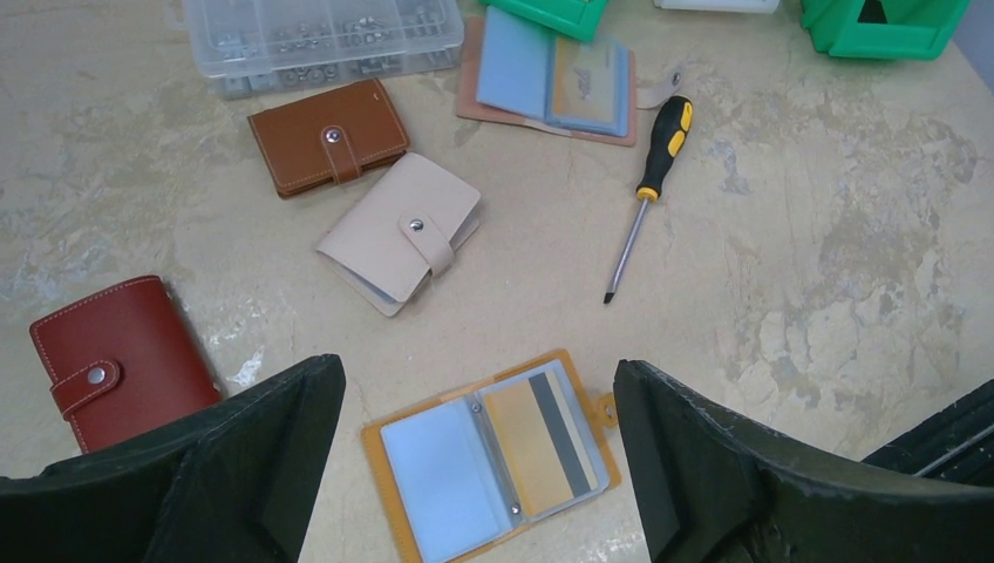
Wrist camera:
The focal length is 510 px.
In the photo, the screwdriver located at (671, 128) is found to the right of the gripper.
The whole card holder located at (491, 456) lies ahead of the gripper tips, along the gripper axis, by six centimetres.
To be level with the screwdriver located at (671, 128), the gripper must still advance thirty centimetres.
